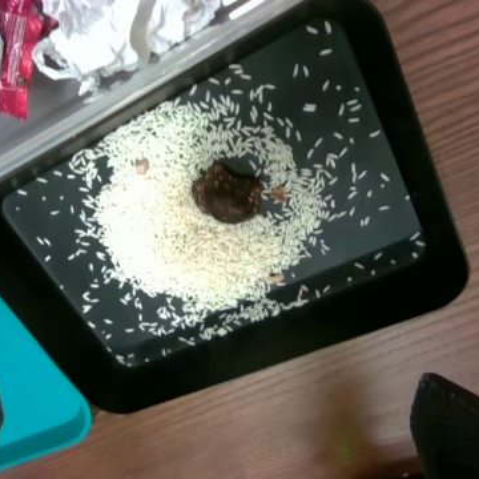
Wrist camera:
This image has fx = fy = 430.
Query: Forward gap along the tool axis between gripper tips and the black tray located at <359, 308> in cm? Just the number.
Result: 17.2
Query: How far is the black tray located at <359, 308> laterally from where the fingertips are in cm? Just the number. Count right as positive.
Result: 10.4
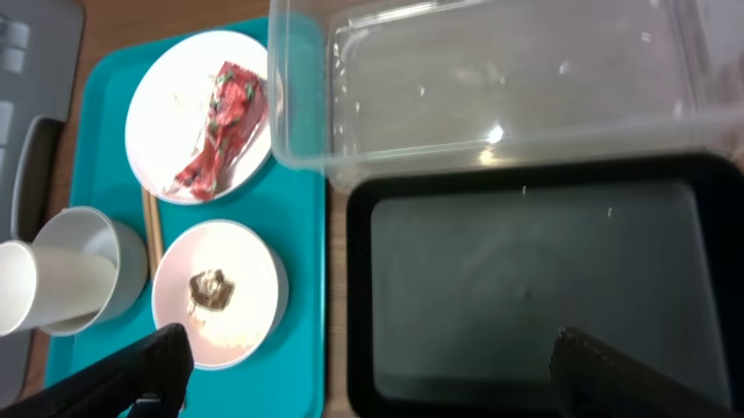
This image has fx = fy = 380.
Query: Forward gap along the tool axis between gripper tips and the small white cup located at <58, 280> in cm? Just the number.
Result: 19.1
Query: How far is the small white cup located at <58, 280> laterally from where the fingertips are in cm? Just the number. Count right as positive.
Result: -26.7
